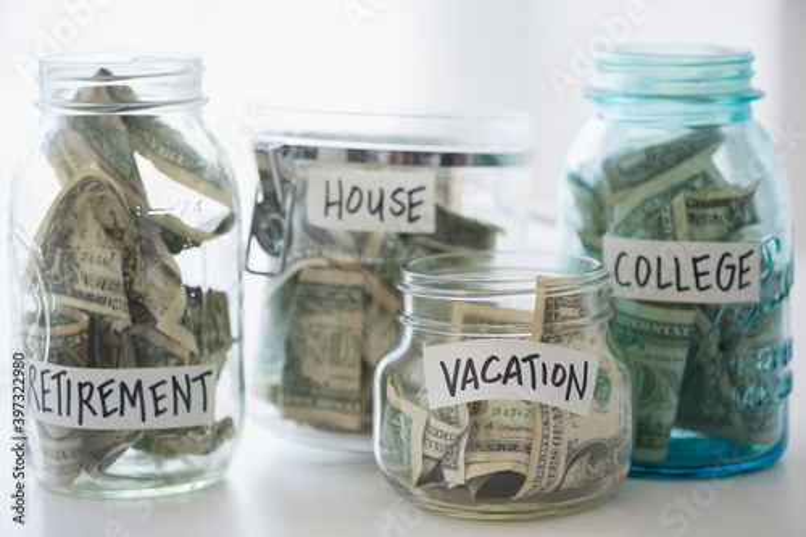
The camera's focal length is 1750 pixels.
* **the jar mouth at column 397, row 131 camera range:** 30 in.
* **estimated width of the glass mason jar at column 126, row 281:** 4 in.
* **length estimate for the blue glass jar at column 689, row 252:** 7 in.
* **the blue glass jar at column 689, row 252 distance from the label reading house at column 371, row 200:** 5 in.
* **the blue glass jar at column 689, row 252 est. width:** 3 in.
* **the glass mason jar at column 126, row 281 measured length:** 7 in.
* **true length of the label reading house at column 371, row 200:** 2 in.
